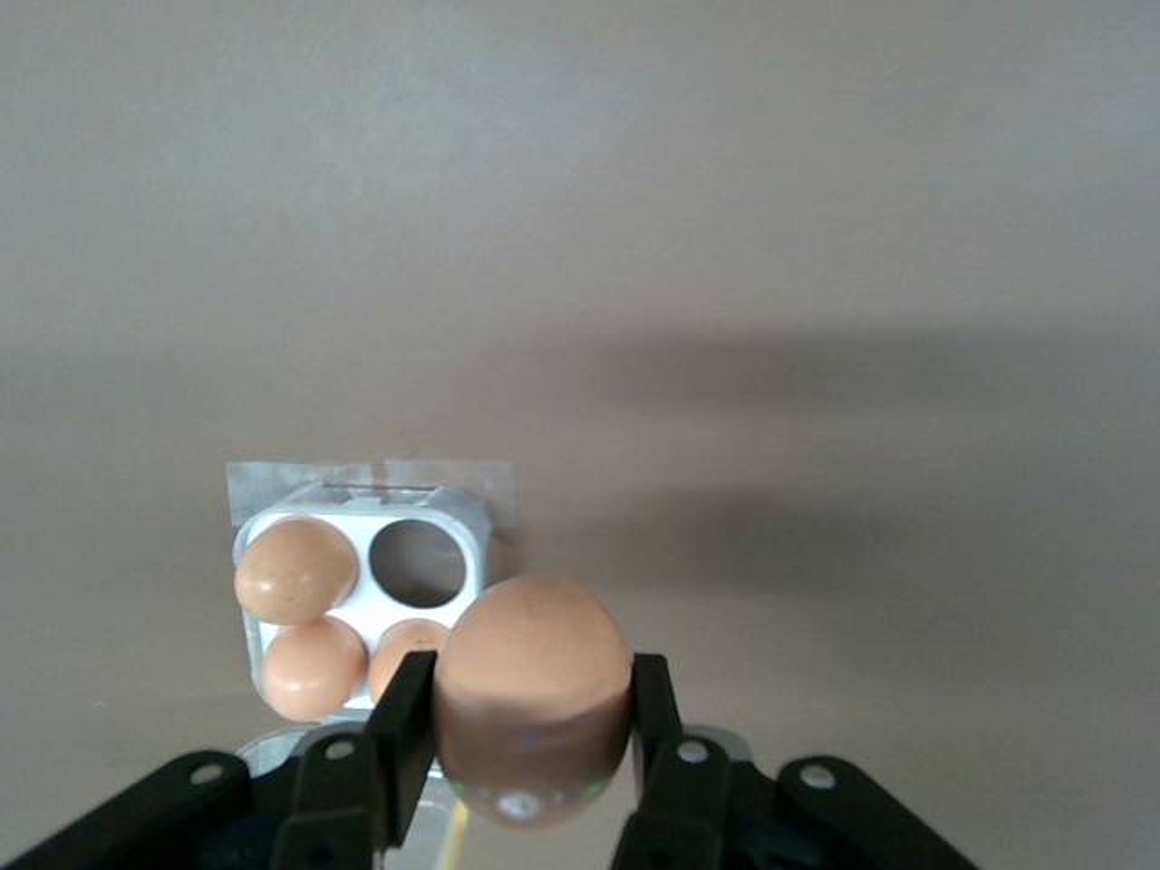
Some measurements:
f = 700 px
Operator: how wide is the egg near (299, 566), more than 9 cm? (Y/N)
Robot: N
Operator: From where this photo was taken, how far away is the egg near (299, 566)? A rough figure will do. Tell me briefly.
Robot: In camera coordinates, the egg near (299, 566) has a depth of 27 cm.
